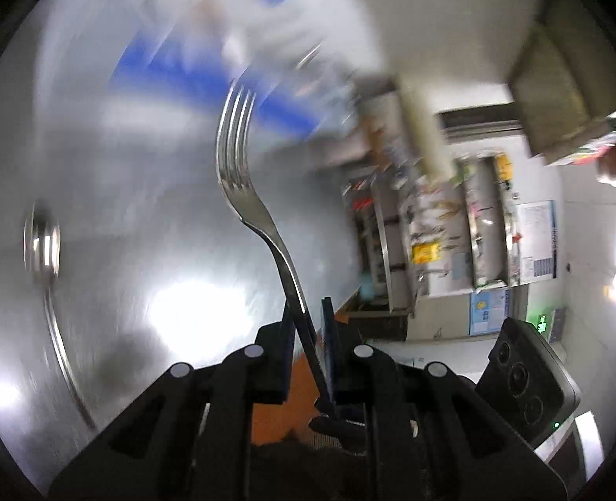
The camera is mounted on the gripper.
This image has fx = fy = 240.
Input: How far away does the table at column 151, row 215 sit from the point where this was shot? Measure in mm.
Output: roughly 204 mm
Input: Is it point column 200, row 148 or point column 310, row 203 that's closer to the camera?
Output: point column 200, row 148
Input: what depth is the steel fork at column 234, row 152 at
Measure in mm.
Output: roughly 108 mm
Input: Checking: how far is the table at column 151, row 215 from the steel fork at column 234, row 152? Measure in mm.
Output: roughly 155 mm
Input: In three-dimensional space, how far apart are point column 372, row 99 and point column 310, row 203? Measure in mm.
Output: roughly 419 mm
